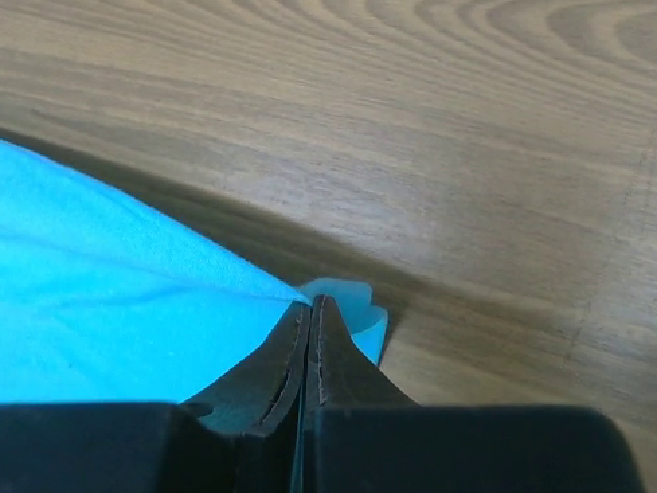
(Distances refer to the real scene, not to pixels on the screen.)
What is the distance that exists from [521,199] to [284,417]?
5.39 inches

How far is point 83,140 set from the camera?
26.3cm

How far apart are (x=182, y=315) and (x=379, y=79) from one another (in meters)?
0.124

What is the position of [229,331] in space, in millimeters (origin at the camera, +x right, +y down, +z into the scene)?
(-40, 34, 212)

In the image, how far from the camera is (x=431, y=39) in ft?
0.637

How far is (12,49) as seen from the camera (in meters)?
0.285

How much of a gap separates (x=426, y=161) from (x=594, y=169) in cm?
5.6

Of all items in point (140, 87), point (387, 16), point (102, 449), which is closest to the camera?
point (102, 449)

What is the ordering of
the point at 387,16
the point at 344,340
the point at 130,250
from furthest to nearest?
1. the point at 130,250
2. the point at 387,16
3. the point at 344,340

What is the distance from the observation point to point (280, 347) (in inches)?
4.14

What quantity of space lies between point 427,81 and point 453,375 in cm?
10.7

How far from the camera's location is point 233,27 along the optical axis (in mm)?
229

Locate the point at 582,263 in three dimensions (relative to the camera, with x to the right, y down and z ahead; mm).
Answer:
(83, 6, 173)

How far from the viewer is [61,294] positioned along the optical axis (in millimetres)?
249

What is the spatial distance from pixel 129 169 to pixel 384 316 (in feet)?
0.462

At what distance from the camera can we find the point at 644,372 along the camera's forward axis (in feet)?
0.543

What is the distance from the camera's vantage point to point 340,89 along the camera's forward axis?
0.208 metres

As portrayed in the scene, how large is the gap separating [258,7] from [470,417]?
224 millimetres

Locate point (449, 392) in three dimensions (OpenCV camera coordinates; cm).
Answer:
(4.3, 5.2, 19.0)

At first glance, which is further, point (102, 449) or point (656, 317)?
point (656, 317)

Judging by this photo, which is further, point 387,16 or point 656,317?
point 387,16

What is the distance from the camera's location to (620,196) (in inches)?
6.65

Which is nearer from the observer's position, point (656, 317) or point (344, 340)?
point (344, 340)
